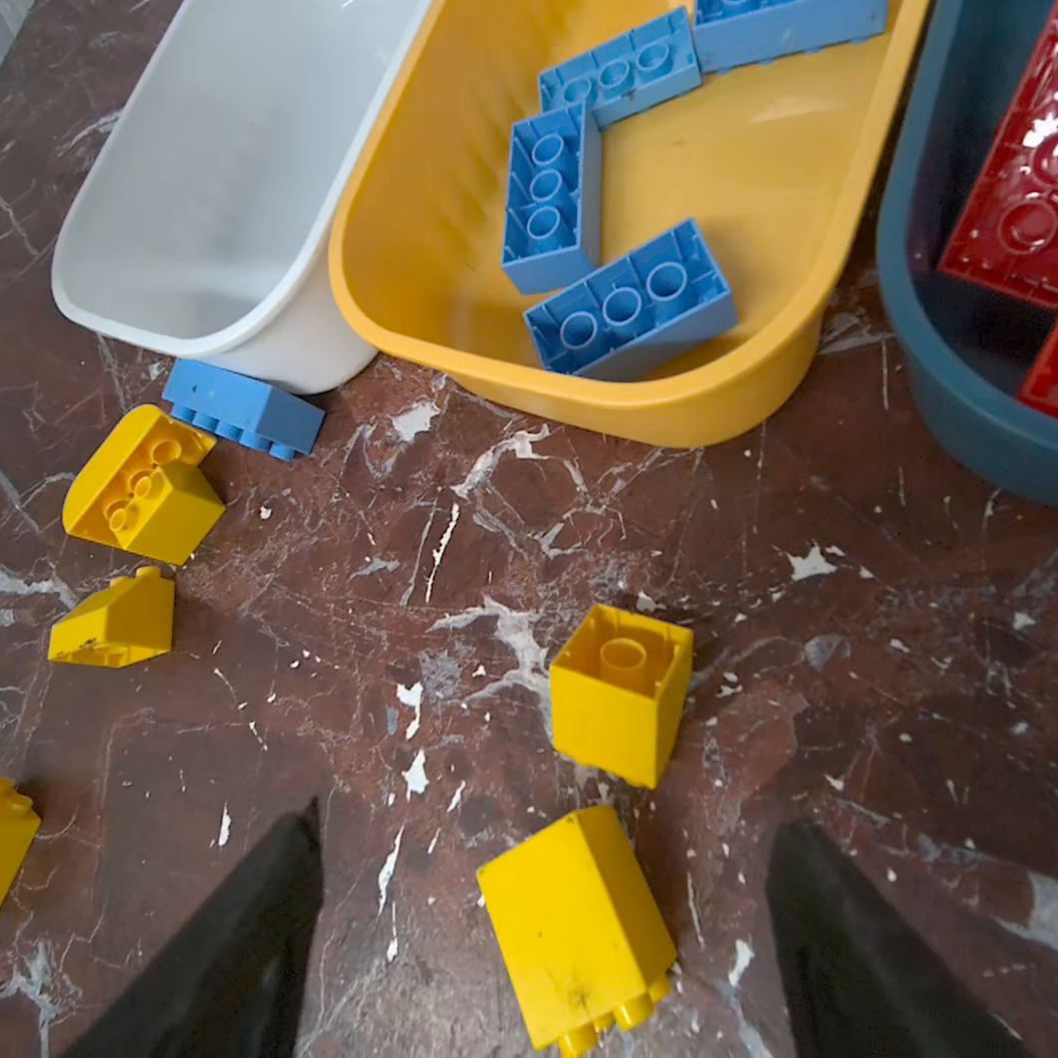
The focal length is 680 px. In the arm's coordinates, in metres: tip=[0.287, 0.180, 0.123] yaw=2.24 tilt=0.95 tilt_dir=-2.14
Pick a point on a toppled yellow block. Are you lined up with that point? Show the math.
Toppled yellow block: pixel (576, 929)
Where the gripper would land, going straight down: (697, 809)
Gap right in the image ~ -0.025 m
Gap up in the image ~ -0.024 m
Image right, in the arm's axes = (cos(yaw), sin(yaw)) = (cos(2.24), sin(2.24)) = (-0.620, 0.784)
Image up, in the arm's axes = (-sin(yaw), cos(yaw)) = (-0.784, -0.620)
Move = gap right * image right + gap up * image up = -0.025 * (-0.620, 0.784) + (-0.024) * (-0.784, -0.620) = (0.034, -0.005) m
New position = tip + move = (0.287, 0.180) + (0.034, -0.005) = (0.321, 0.175) m
Distance to move = sqrt(0.034**2 + (-0.005)**2) = 0.034 m
Lined up (within 0.02 m)? 0.034 >= 0.02, so no
